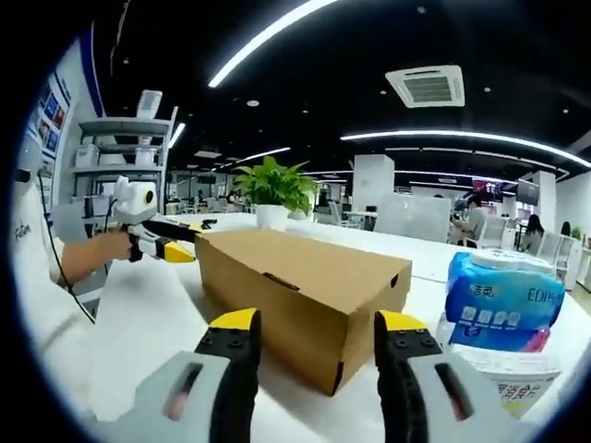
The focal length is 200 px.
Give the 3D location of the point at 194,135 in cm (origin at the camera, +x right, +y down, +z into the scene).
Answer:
(-293.6, -225.6, 384.5)

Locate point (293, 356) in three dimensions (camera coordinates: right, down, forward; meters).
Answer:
(-0.016, 0.114, 0.140)

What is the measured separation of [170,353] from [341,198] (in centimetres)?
561.7

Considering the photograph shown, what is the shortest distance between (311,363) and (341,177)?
18.714ft

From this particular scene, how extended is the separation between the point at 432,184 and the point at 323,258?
19.659 feet

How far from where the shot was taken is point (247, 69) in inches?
75.31

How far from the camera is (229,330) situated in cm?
7.9

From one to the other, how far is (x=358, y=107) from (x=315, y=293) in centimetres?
350.2

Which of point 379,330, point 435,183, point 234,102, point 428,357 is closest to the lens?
point 428,357

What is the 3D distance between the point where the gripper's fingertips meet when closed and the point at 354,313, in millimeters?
31

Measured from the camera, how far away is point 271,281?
142 mm

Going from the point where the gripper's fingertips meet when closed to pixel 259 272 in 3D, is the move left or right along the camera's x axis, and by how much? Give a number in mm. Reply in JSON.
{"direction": "left", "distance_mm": 55}

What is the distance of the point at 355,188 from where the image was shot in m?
5.591

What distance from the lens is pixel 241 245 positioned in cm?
23.2

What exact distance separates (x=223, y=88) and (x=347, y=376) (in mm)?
3464

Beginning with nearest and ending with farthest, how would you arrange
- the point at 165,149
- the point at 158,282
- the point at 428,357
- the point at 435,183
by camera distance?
the point at 428,357 → the point at 158,282 → the point at 165,149 → the point at 435,183

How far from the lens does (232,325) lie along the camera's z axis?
0.084 m

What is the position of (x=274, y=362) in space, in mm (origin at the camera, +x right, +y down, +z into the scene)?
(-37, 136, 156)

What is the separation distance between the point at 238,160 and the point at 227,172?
505 mm

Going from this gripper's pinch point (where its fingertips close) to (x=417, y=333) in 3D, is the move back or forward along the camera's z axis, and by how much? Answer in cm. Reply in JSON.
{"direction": "back", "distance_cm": 5.6}

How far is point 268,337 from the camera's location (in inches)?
6.36

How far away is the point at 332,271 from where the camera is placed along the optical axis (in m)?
0.157

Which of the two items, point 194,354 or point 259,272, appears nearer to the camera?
point 194,354

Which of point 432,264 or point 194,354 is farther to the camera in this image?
point 432,264

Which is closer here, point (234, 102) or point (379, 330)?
point (379, 330)

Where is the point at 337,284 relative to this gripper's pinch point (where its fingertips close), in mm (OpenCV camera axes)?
(7, -13, 4)

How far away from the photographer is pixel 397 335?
0.074 meters
